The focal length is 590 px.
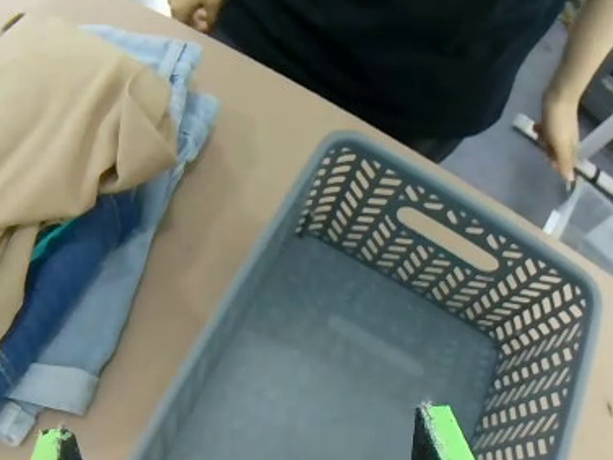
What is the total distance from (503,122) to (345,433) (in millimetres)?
1687

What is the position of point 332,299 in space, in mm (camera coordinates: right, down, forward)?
(20, 54, 457)

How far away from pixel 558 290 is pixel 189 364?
26.7 cm

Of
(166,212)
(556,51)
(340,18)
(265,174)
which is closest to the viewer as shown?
(166,212)

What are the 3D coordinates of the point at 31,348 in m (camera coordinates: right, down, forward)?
(-0.178, 0.072, 0.346)

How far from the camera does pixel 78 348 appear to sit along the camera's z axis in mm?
372

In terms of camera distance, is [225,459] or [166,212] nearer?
[225,459]

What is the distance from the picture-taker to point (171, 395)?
272 mm

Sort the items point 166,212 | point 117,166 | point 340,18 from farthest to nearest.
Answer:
1. point 340,18
2. point 166,212
3. point 117,166

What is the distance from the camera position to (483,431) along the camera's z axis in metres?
0.416

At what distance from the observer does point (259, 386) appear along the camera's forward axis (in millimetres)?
411

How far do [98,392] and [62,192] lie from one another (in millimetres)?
150

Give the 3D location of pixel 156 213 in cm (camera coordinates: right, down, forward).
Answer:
(-11.1, -1.3, 43.1)

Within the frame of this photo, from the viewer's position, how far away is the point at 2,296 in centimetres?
30.6

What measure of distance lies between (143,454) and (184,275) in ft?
0.639

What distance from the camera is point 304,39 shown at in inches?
24.51

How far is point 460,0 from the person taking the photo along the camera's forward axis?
504mm

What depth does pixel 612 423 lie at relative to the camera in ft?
1.546

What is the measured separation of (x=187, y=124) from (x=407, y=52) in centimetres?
25.1

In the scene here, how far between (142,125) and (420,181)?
0.181m

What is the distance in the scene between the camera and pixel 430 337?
46.1 cm

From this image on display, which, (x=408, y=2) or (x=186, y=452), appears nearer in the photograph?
(x=186, y=452)

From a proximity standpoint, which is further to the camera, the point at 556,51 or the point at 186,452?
the point at 556,51
